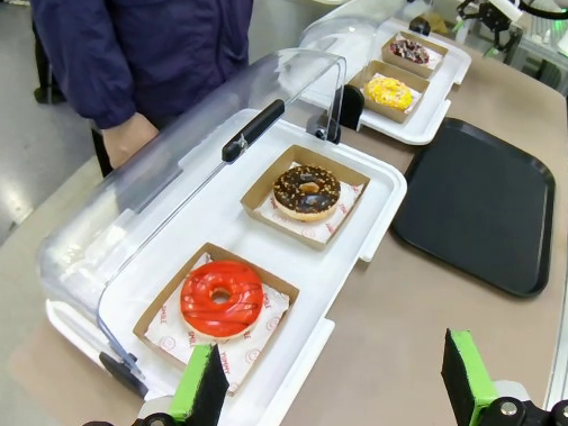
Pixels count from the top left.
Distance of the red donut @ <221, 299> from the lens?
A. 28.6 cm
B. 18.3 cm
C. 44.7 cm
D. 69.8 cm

C.

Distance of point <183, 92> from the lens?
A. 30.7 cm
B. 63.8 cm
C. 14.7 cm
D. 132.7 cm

B.

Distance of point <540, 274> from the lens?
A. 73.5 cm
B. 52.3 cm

B.

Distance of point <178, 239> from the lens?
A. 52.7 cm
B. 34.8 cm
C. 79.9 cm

A.

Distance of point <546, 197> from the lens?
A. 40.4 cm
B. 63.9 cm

B.

